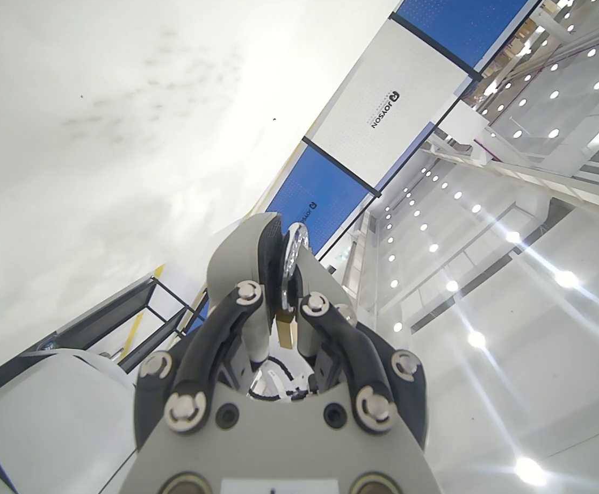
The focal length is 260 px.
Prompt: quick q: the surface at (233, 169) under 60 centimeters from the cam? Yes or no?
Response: yes

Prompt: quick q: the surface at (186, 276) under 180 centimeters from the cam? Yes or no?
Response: no

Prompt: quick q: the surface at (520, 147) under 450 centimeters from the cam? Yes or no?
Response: no

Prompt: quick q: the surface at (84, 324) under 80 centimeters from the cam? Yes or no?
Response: no

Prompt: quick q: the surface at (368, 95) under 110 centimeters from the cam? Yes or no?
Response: no

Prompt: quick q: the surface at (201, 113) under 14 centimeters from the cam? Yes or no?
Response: no

